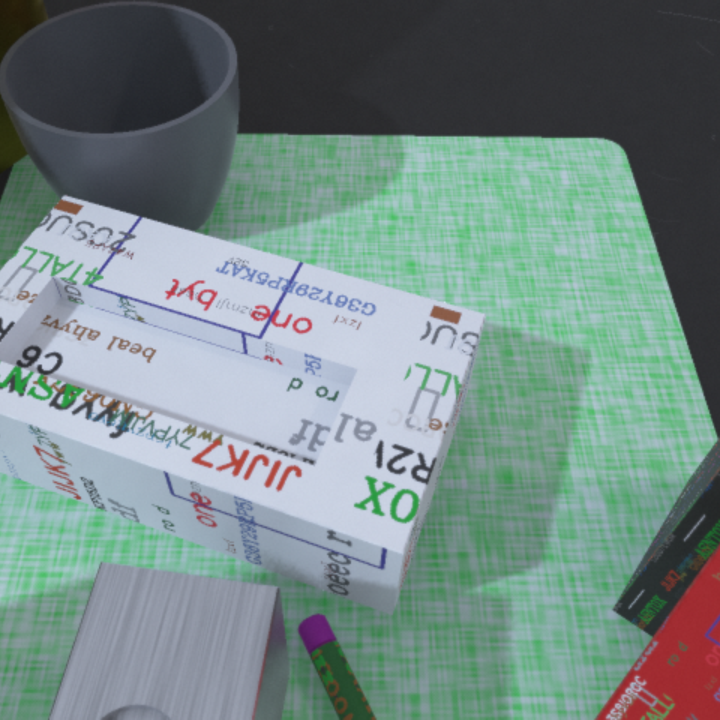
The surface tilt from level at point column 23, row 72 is 88°.
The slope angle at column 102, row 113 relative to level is 74°.
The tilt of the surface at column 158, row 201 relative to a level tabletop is 78°.
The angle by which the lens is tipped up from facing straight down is 37°.
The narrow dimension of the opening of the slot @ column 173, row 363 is 0.039m.
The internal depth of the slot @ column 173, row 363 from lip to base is 0.011m.
